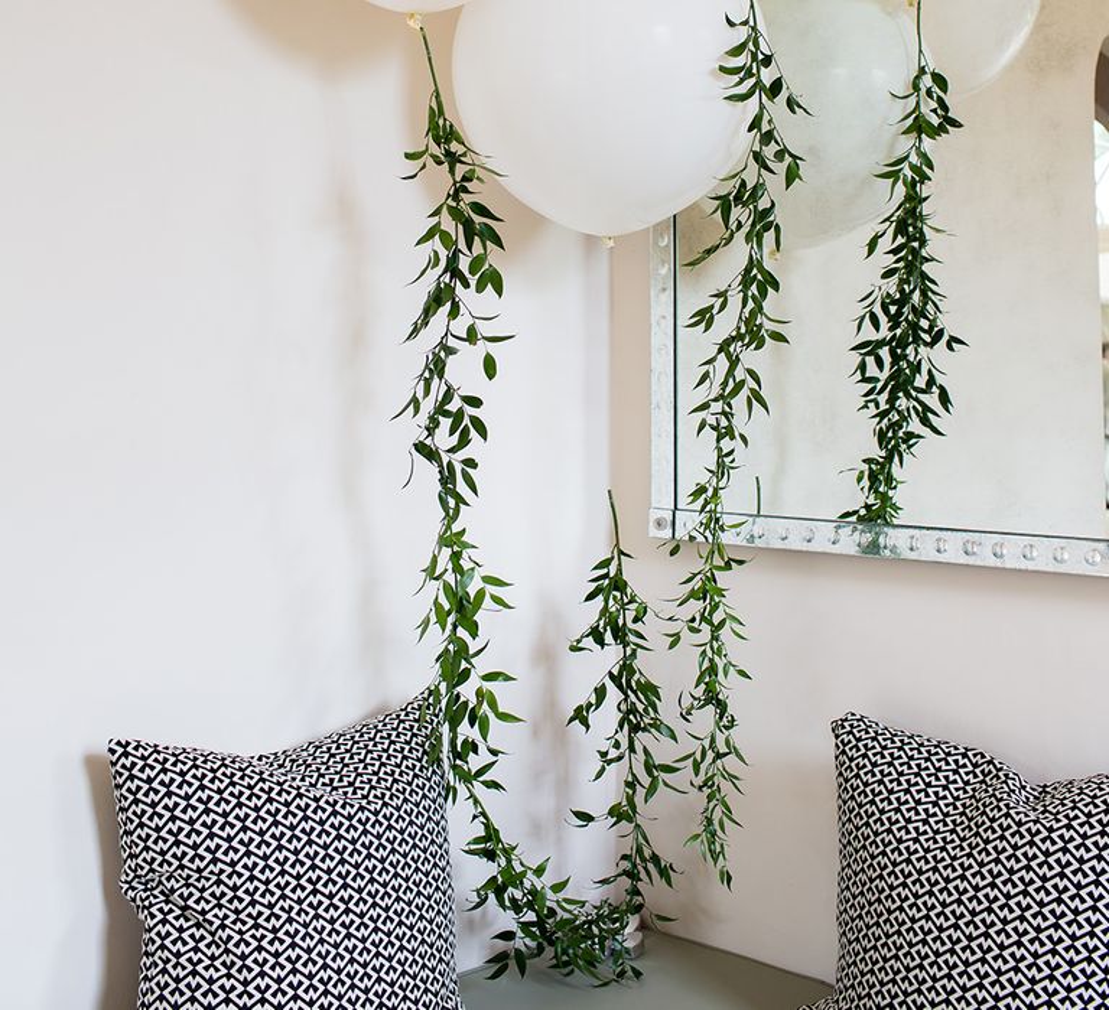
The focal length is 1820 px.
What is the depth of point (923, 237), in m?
2.32
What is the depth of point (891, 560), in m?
2.41
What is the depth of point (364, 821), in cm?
220.8
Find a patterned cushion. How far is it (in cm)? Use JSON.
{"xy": [292, 873], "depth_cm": 213.5}
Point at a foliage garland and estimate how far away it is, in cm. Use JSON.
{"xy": [470, 579], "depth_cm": 227.3}
